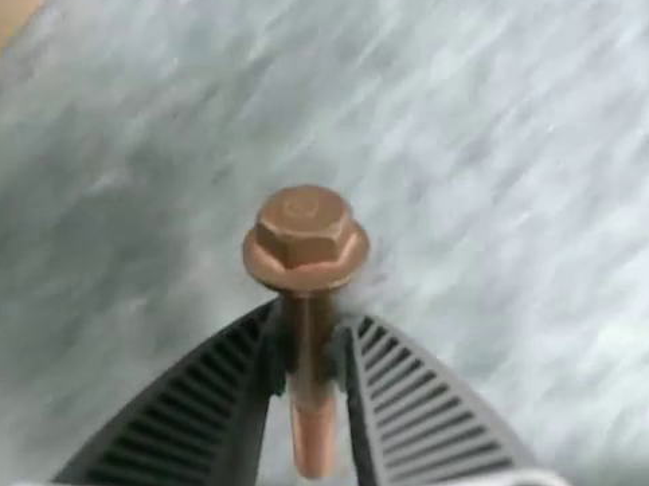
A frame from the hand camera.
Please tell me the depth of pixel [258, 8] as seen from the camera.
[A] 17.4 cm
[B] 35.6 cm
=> [A] 17.4 cm
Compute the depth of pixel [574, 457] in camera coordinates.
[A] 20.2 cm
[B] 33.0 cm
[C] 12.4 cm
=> [A] 20.2 cm
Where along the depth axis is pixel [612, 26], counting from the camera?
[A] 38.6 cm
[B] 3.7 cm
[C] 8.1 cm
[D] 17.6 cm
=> [D] 17.6 cm
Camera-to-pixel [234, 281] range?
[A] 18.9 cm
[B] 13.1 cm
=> [A] 18.9 cm
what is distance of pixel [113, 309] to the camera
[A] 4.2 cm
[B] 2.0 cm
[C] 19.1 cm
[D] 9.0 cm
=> [C] 19.1 cm
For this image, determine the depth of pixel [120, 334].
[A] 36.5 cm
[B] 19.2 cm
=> [B] 19.2 cm
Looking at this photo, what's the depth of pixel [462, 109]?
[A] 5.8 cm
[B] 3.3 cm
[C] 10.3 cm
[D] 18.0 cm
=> [D] 18.0 cm
